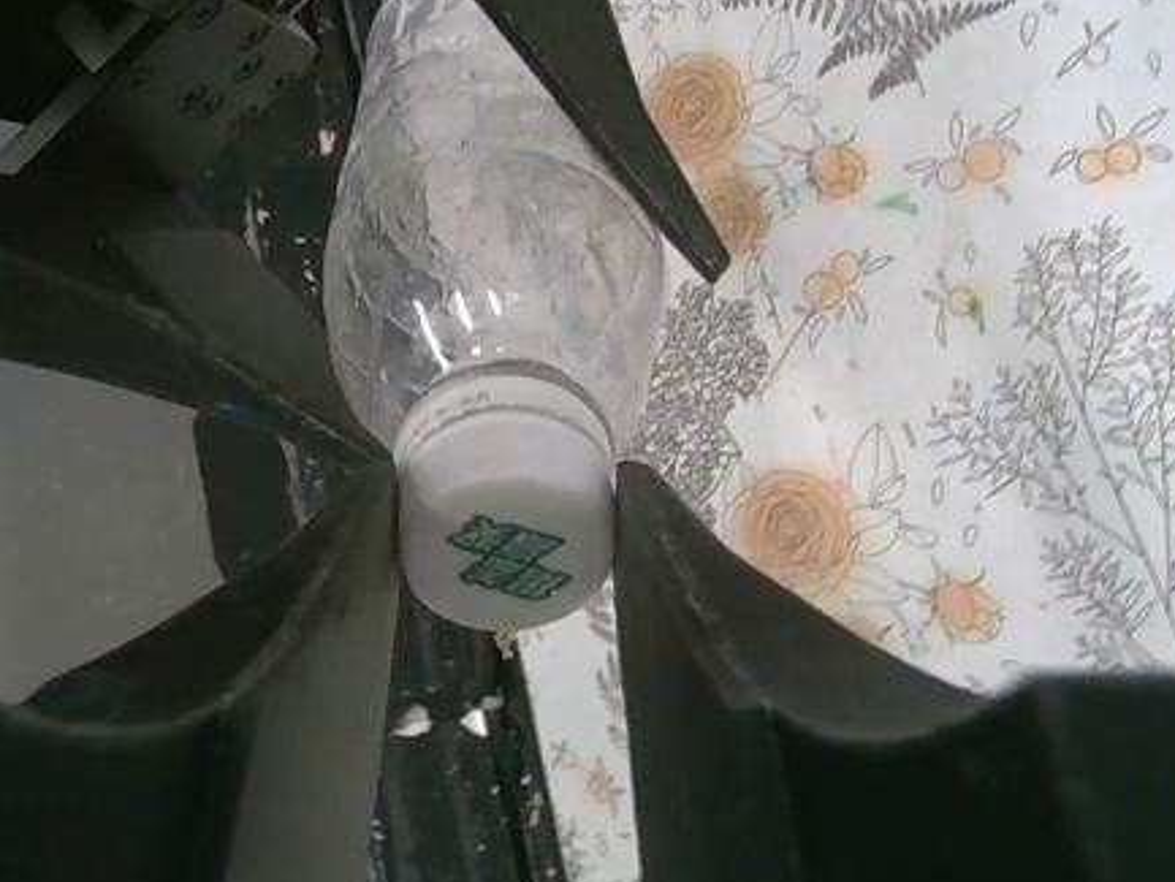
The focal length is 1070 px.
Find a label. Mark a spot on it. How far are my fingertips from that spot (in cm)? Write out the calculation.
Where the fingertips would meet: pixel (509, 486), depth ≈ 14.9 cm
Label: pixel (508, 552), depth ≈ 13.9 cm
Forward = object depth - fingertip depth = 13.9 - 14.9 = -1.0 cm
Right of the fingertips ≈ 0.0 cm
Down from the fingertips ≈ 0.7 cm
Total distance = √(forward² + right² + down²) = √((-1.0)² + 0.0² + 0.7²) = 1.2 cm
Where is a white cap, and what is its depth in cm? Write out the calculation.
Pixel: (503, 451)
Edge pixels: (503, 370), (503, 628)
Span in the image = 628 - 370 = 258 px
Actual span ≈ 3.5 cm
Depth = focal length · actual span / span in the image = 1070 · 3.5 / 258 = 14.5 cm
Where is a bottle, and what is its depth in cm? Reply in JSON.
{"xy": [492, 261], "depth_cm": 16.5}
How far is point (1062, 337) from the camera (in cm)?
30.4
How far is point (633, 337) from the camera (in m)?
0.17
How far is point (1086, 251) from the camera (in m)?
0.30
